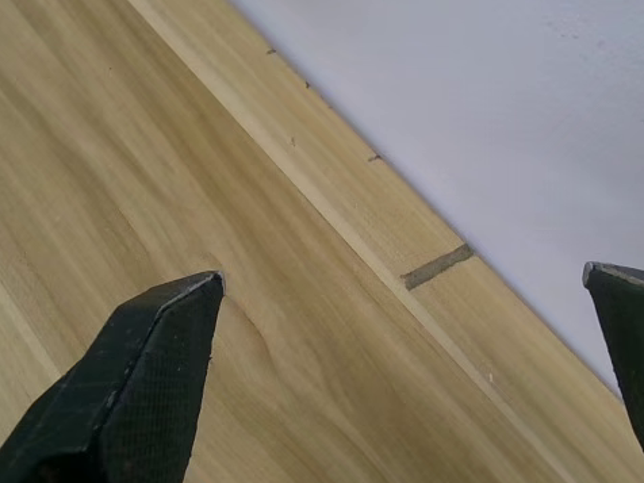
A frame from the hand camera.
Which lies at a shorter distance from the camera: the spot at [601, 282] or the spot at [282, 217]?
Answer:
The spot at [601, 282]
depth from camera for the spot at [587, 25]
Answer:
About 0.196 metres
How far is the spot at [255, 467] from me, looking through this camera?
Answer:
About 0.219 metres
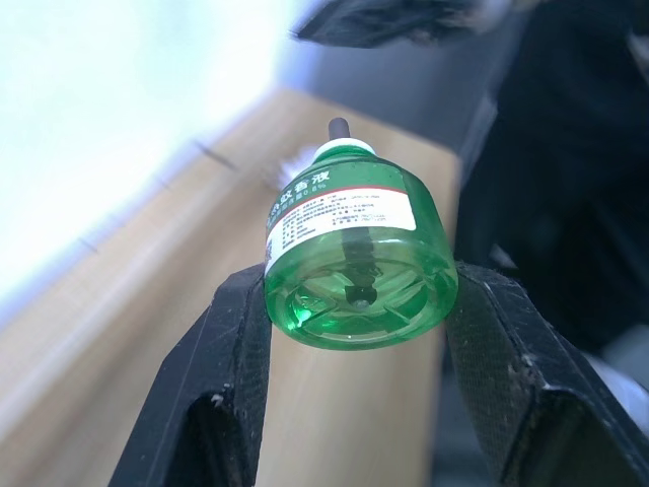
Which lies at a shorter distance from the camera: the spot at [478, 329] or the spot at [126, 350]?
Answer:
The spot at [478, 329]
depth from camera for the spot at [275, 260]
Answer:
About 0.083 metres
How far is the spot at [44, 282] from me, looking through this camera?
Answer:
About 0.312 metres
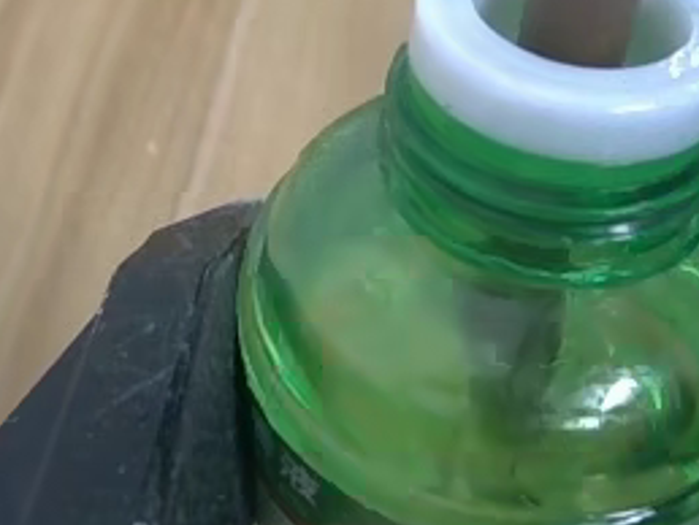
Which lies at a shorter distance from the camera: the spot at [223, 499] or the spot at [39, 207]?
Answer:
The spot at [223, 499]
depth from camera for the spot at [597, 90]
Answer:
About 0.062 metres
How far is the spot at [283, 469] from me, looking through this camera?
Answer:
About 0.078 metres
